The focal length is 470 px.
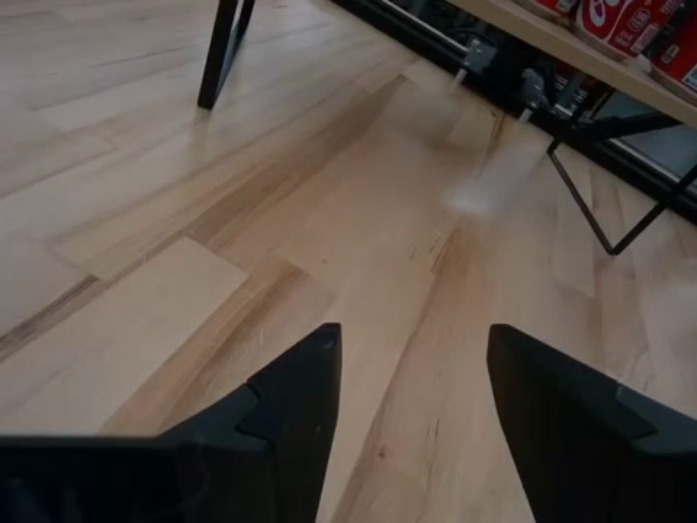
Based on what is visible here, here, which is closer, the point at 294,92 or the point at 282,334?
the point at 282,334

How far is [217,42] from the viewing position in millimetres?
321

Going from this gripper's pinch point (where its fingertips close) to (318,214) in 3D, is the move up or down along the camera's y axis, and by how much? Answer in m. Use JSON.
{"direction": "up", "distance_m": 0.052}

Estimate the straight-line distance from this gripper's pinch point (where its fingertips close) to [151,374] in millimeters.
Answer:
135

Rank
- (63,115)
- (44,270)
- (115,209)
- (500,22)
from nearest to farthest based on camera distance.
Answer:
(44,270)
(115,209)
(63,115)
(500,22)

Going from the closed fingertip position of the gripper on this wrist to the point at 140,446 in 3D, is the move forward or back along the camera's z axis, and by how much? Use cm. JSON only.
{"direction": "back", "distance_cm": 7.3}

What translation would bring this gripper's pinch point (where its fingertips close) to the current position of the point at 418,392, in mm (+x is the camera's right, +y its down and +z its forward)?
(21, 49, 136)

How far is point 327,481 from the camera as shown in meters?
0.194

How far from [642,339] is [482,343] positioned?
0.176 m

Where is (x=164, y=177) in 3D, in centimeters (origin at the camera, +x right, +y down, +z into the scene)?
(-10.9, -4.9, 28.5)

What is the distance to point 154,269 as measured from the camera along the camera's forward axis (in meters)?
0.236

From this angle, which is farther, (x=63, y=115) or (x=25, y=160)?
(x=63, y=115)

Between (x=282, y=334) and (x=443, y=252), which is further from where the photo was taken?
(x=443, y=252)

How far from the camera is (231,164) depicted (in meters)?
0.319

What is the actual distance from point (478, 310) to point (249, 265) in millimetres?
154

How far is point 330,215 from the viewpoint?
0.322 metres

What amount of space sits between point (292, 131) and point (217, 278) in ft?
0.580

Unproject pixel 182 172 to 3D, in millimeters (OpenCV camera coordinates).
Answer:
(-101, -55, 294)

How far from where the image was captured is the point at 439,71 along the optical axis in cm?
65.5

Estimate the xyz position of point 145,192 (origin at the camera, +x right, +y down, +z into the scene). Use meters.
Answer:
(-0.113, -0.039, 0.270)

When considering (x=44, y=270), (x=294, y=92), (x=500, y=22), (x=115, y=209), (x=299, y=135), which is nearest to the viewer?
(x=44, y=270)

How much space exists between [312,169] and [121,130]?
128 millimetres

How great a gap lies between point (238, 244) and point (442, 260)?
145 mm

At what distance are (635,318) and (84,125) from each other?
437 millimetres

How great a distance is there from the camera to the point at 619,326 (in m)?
0.371

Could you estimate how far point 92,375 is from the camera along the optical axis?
189 mm

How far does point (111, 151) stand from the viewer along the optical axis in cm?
28.2
